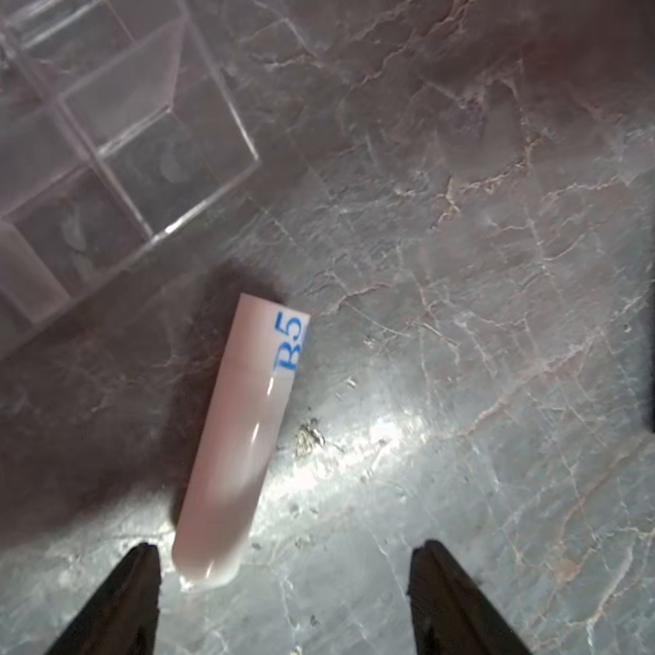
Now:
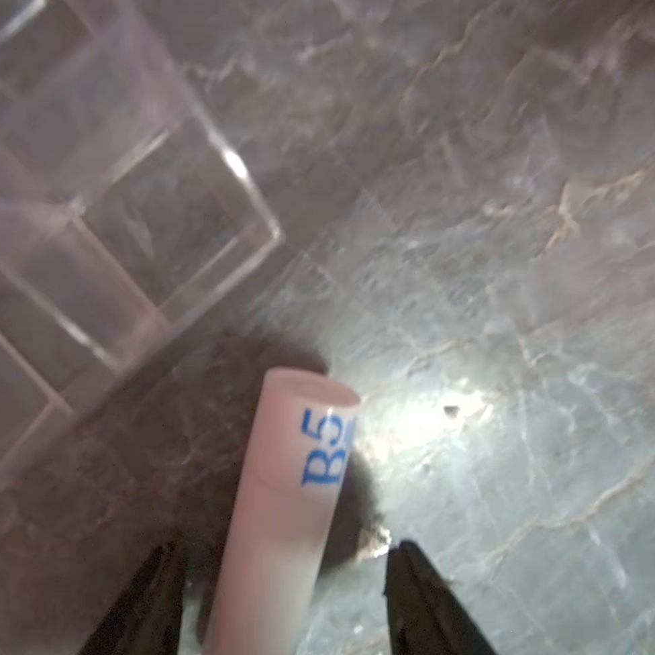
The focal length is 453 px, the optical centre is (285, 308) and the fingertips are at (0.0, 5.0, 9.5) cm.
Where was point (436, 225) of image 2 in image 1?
[360, 198]
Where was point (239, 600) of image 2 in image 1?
[217, 464]
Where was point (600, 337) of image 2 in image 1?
[476, 293]
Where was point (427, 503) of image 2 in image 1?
[351, 412]
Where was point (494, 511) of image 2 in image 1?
[401, 421]
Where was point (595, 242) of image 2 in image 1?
[471, 222]
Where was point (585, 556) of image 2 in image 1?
[468, 463]
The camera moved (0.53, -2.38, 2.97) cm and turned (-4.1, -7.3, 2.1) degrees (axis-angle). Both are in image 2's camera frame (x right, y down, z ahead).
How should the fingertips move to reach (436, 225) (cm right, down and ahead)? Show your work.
Match in image 1: (360, 198)
Lens distortion: small
With the camera's turn undone = (360, 198) rotated by (4.1, 7.3, -2.1) degrees = (418, 155)
Shift in y = 155 - 225 = -70 px
Pixels from centre = 155 - 308 = -153 px
Depth = (focal length * move down - pixels from centre * move ahead) / shift = (453 * (-2.38) - (-153) * 2.97) / (-70) = (-1078.14 - (-454.41)) / (-70) = -623.73 / (-70) = 8.9 cm
Right of the camera = (x - centre x) * depth / focal length = (436 - 285) * 8.9 / 453 = 3.0 cm
Down from the camera = (y - centre y) * depth / focal length = (225 - 308) * 8.9 / 453 = -1.6 cm
Offset = (right, down, depth) - fingertips = (3.0, -1.6, 8.9) - (0.0, 5.0, 9.5) = (3.0, -6.6, -0.6) cm
Is that point where the fingertips would close? no
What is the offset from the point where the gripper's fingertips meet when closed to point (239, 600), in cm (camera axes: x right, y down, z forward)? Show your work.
Match in image 1: (217, 464)
Lens distortion: small
With the camera's turn undone = (217, 464) rotated by (4.1, 7.3, -2.1) degrees = (281, 428)
Shift in y = 428 - 600 = -172 px
Pixels from centre = 428 - 308 = 120 px
Depth = (focal length * move down - pixels from centre * move ahead) / shift = (453 * (-2.38) - 120 * 2.97) / (-172) = (-1078.14 - 356.4) / (-172) = -1434.54 / (-172) = 8.3 cm
Right of the camera: about -0.8 cm
Down from the camera: about 5.1 cm
Offset = (right, down, depth) - fingertips = (-0.8, 5.1, 8.3) - (0.0, 5.0, 9.5) = (-0.8, 0.1, -1.2) cm
Is that point where the fingertips would close? yes
